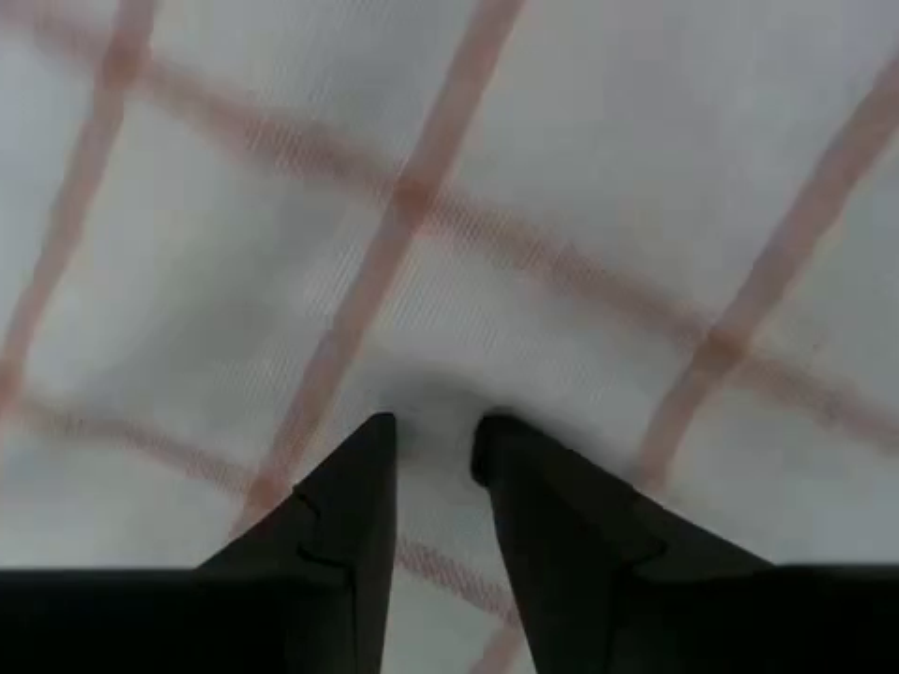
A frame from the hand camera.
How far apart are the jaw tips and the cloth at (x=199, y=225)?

Estimated at 5.7 centimetres.

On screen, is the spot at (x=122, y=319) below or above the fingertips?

In the image, the spot at (x=122, y=319) is above the fingertips.

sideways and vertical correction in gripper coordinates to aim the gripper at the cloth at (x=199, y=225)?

Go 4.2 centimetres to the left and 3.8 centimetres up.

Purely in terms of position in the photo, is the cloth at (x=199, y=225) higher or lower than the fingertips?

The cloth at (x=199, y=225) is higher in the photo.

